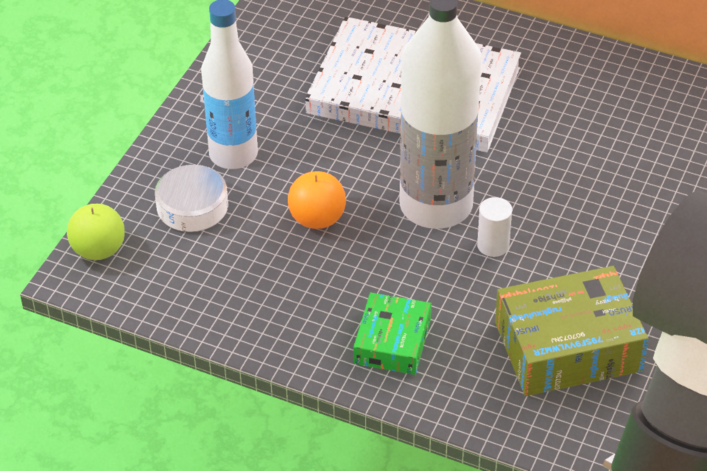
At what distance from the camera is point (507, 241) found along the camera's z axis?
7.027 feet

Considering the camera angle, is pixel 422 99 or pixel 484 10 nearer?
pixel 422 99

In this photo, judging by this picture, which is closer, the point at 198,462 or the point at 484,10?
the point at 484,10

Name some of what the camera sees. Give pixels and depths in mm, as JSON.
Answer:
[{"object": "can", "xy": [191, 198], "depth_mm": 2169}, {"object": "box", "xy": [570, 330], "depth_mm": 1997}]

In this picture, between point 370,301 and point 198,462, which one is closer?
point 370,301

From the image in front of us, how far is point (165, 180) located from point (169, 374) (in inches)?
26.89

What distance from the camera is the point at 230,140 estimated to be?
221.4 cm

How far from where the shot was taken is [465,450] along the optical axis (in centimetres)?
196.6

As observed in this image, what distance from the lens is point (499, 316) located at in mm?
2054

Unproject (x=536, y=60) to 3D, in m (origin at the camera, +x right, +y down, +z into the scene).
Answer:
(0.236, -0.226, 2.379)

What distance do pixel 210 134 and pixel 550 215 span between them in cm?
41.9

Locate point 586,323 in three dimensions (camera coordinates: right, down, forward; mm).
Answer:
(253, 96, 2004)

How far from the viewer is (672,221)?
1309 millimetres

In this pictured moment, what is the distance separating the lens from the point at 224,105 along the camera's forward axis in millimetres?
2172

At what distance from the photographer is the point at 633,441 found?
1363 mm

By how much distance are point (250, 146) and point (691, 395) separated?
1004 millimetres

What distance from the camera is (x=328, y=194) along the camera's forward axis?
7.021 ft

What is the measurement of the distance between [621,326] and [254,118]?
52.3 cm
